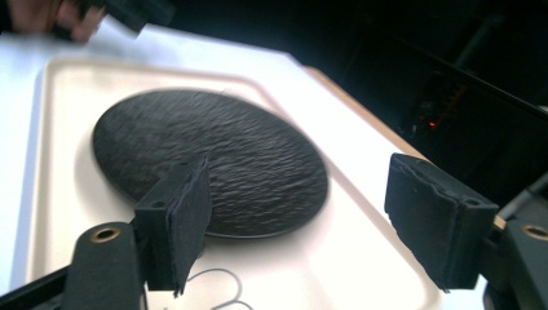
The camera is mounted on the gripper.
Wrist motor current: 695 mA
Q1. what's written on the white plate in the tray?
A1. The plate is black, no writing visible.

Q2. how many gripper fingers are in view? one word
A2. Two

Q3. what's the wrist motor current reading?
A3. 695 mA

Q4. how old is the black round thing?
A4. Can't tell its age from a photo.

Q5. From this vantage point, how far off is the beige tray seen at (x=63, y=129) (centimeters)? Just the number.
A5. 23.9

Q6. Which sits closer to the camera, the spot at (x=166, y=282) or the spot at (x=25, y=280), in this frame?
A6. spot at (x=166, y=282)

